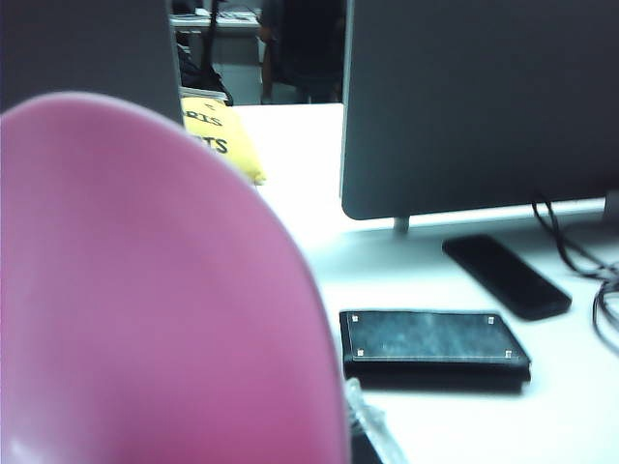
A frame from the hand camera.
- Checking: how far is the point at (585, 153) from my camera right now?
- I'd estimate 66.9 cm.
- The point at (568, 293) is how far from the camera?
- About 53.6 cm from the camera.
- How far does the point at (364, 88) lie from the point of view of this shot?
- Roughly 54.9 cm.
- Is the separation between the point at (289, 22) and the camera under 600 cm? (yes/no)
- Yes
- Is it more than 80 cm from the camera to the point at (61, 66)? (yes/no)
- No
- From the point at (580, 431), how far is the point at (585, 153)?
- About 45.4 cm apart.
